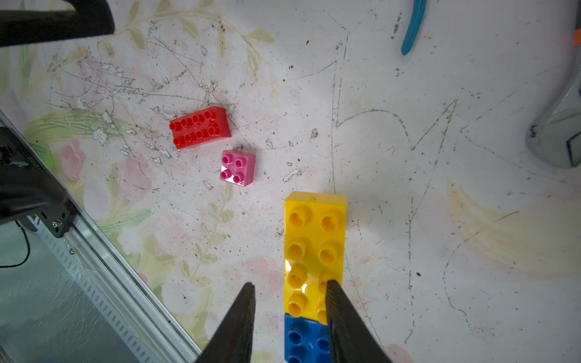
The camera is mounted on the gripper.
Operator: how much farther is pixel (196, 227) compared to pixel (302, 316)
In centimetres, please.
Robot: 16.0
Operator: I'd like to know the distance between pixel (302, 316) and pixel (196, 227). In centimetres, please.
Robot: 20.8
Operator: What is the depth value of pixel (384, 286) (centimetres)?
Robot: 21.7
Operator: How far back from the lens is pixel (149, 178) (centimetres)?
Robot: 28.3
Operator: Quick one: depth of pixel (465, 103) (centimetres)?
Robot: 17.1
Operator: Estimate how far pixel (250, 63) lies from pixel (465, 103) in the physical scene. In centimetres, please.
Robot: 20.3
